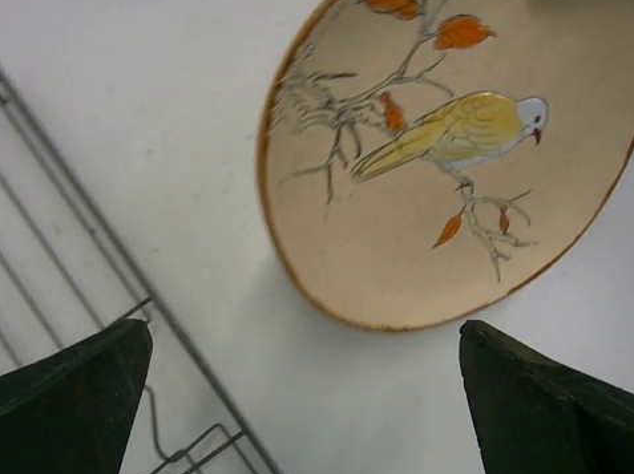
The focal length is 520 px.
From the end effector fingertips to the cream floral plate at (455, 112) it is 14 cm.
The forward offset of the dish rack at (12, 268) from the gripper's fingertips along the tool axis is 15 cm.
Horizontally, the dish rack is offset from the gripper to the left.
